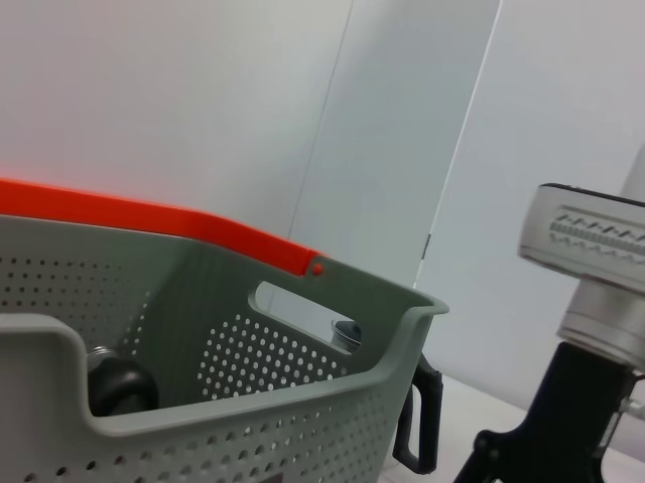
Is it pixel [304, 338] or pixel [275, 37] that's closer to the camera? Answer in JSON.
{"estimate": "pixel [304, 338]"}
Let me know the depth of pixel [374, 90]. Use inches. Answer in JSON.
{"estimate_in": 28.7}
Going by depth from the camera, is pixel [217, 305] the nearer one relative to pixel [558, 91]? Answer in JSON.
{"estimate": true}
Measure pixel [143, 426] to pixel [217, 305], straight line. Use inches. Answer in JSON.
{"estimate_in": 12.3}
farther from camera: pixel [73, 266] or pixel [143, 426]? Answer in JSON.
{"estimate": "pixel [73, 266]"}
